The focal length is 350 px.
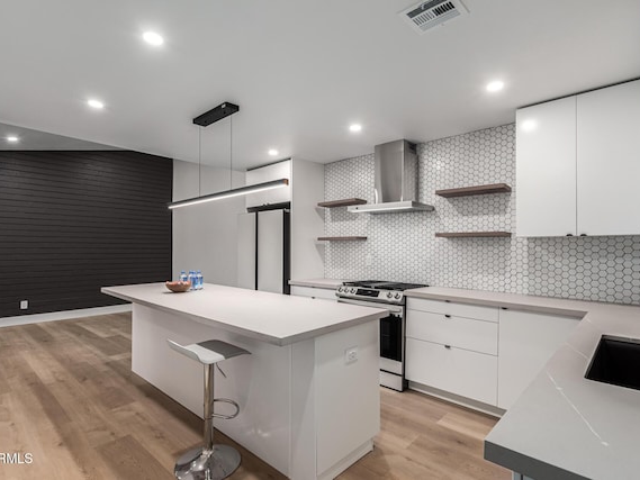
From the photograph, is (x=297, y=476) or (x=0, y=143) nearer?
(x=297, y=476)

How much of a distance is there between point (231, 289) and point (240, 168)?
96.6 inches

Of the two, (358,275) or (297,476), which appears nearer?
(297,476)

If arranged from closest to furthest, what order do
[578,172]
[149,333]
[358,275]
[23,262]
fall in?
[578,172] → [149,333] → [358,275] → [23,262]

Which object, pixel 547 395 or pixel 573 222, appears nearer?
pixel 547 395

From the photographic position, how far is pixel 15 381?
3.33 metres

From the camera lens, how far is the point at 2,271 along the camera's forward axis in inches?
223

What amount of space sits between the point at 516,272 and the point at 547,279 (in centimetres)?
24

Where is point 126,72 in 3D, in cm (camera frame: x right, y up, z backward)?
(-134, 116, -238)

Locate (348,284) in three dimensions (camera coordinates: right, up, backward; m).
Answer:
(0.30, -0.49, -3.81)

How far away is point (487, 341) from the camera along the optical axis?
2790mm

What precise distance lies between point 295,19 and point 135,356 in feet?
11.4

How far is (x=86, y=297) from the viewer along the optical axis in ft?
21.1

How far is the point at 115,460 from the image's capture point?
7.03ft

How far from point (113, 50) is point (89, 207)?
17.6 feet

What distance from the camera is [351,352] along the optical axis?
2.11m

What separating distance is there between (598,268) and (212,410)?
120 inches

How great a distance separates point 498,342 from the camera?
8.95 feet

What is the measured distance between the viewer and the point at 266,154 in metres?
4.48

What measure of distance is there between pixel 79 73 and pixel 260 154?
2283mm

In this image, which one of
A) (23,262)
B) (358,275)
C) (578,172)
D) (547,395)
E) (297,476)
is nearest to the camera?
(547,395)

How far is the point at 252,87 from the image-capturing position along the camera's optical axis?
2612mm

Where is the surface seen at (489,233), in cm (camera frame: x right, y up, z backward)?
(153, 6, -319)
